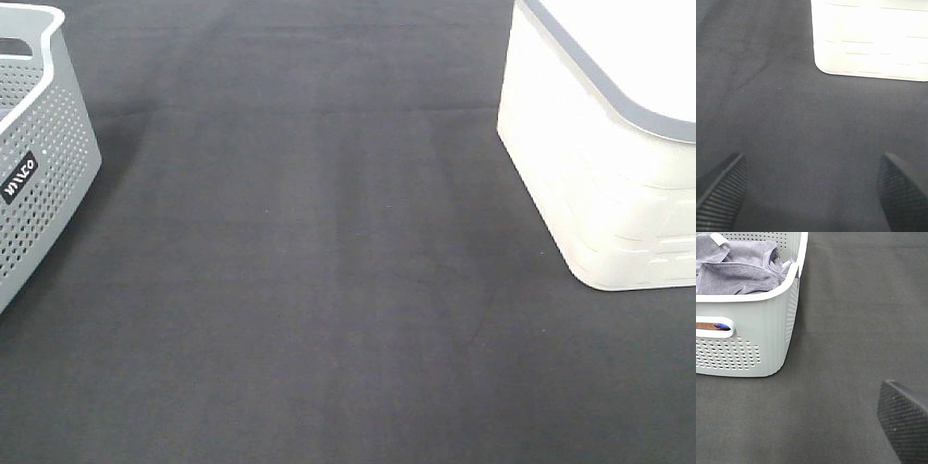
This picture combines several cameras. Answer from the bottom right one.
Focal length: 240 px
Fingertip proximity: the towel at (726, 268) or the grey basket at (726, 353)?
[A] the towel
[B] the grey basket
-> B
